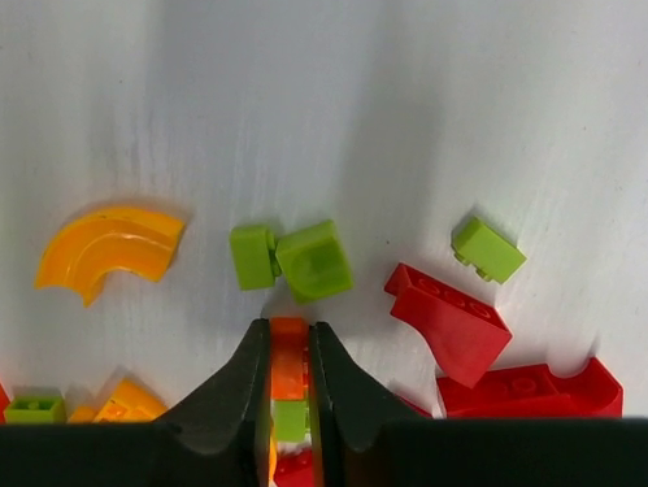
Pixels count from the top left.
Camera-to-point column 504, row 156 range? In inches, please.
around 5.2 inches
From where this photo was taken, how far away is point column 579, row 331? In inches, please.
around 5.9 inches
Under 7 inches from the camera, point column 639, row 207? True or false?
true
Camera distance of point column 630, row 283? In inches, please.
around 5.7 inches
